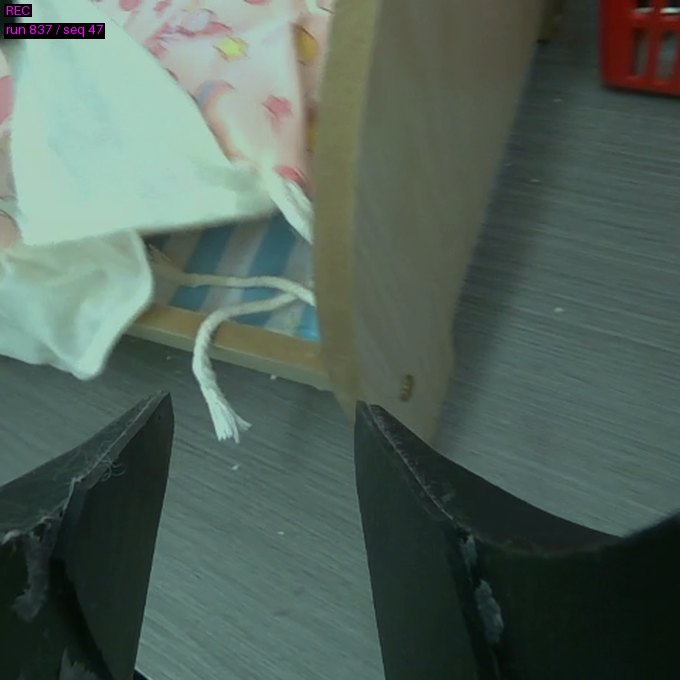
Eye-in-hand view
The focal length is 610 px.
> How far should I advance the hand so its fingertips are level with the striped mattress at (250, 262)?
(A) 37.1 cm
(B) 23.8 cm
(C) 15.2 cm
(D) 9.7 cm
C
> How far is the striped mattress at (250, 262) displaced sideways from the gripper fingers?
0.9 cm left
